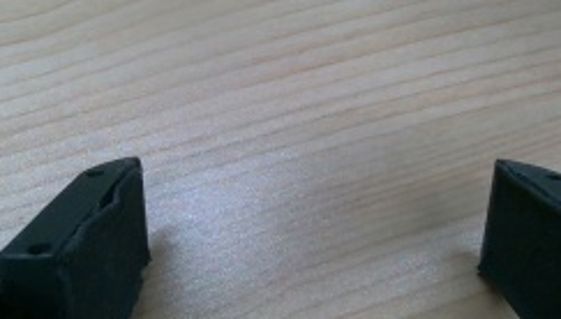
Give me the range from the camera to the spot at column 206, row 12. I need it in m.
The camera is 0.139 m from the spot at column 206, row 12.
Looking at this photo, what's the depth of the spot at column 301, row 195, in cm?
The spot at column 301, row 195 sits about 11.3 cm away.
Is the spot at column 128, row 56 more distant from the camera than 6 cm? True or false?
true
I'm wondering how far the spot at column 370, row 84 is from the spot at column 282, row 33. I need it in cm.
Straight line: 2.8 cm.
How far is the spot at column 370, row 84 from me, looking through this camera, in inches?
Approximately 5.1 in.
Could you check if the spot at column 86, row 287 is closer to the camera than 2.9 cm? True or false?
false
